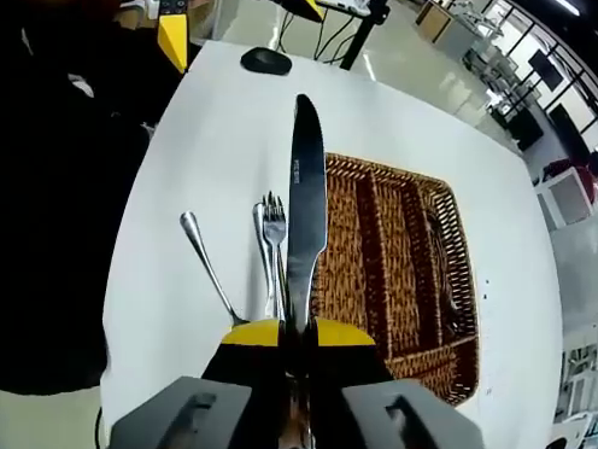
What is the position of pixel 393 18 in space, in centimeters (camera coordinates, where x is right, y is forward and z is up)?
(187.6, 344.6, 390.3)

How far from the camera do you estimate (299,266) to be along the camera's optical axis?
0.121 m

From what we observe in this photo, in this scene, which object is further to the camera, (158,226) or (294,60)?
(294,60)

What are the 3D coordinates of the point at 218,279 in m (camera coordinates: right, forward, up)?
(-0.088, 0.267, -0.062)

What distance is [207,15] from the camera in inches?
53.70

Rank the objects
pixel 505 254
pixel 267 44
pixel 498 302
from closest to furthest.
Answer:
pixel 498 302 → pixel 505 254 → pixel 267 44

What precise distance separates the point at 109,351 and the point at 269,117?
399 mm

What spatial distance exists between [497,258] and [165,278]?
0.616m

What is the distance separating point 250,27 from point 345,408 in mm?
2716

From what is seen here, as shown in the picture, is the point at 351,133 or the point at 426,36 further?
the point at 426,36

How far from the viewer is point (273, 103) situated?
39.7 cm

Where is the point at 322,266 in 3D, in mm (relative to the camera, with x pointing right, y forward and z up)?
(29, 307, -51)

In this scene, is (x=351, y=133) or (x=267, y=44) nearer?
(x=351, y=133)

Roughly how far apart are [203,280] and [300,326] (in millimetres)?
185

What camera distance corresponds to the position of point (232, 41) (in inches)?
66.52

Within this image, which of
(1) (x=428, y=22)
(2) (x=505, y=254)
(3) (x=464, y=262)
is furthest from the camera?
(1) (x=428, y=22)

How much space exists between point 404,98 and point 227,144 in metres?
0.466

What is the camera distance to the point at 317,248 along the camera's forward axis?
0.407ft

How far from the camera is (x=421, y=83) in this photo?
2497 mm

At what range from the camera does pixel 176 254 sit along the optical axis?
0.866 feet

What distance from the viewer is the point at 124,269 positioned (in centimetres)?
23.6

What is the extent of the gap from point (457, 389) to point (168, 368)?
0.404 m

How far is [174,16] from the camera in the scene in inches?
4.55
